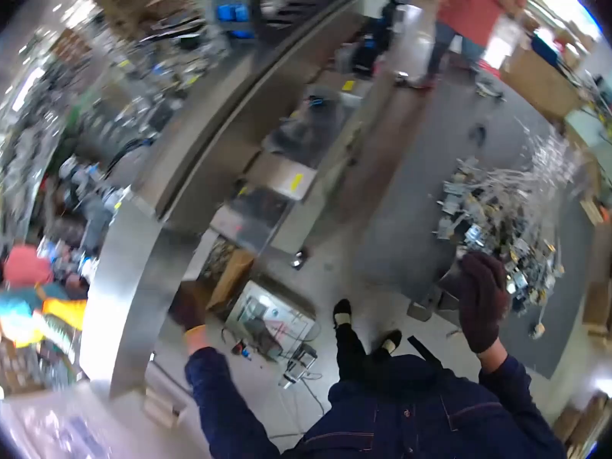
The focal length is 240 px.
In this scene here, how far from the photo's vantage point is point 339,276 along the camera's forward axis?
1322mm

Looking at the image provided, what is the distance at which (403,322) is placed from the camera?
1.217 metres

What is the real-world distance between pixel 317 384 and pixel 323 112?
1429 millimetres

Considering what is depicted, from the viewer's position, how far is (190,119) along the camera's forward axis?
33.3 centimetres

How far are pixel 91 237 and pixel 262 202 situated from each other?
1.930 feet

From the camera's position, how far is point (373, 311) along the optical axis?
1281 millimetres

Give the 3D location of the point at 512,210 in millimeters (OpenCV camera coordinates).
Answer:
(532, -53, 429)

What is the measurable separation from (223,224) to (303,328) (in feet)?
2.425

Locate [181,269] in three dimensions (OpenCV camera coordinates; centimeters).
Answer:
(-24.4, 7.7, 40.9)

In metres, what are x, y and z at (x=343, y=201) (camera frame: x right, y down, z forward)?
(0.201, -0.153, 1.249)

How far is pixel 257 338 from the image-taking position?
110.0 centimetres

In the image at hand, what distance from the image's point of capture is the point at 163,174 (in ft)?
1.087

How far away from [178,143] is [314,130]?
513mm

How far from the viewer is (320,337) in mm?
1202

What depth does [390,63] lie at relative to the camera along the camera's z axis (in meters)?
1.524

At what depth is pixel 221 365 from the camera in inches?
16.00
